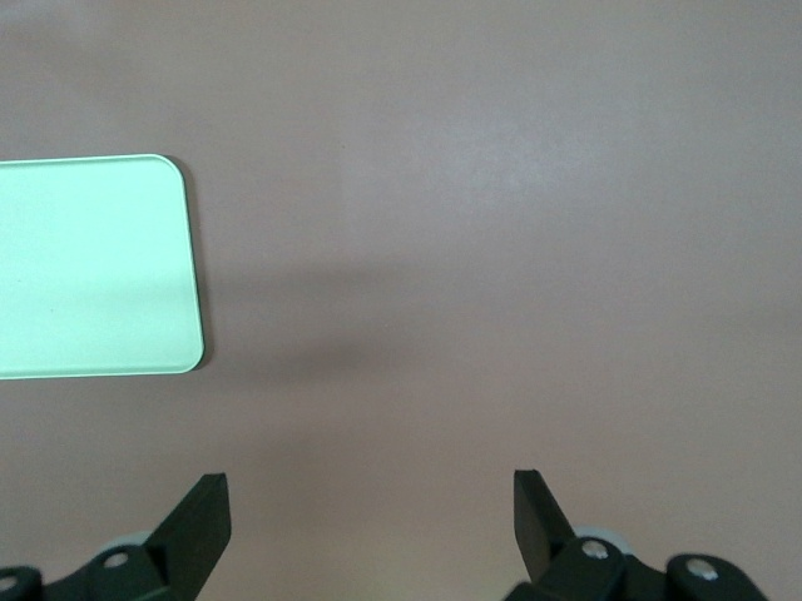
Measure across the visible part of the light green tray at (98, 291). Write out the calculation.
Physical size ≈ 26.7 cm
Opposite edges: (94, 158), (102, 374)
Size in pixels = √((102 - 94)² + (374 - 158)²) = 216 px
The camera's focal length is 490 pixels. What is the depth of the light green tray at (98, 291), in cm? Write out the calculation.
Distance = focal length × physical size / size in pixels = 490 × 26.7 / 216 = 60.6 cm
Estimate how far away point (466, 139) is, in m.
0.554
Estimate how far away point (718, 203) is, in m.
0.558
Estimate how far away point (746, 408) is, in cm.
60.1
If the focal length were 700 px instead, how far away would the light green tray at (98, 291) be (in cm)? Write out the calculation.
Distance = focal length × physical size / size in pixels = 700 × 26.7 / 216 = 86.5 cm
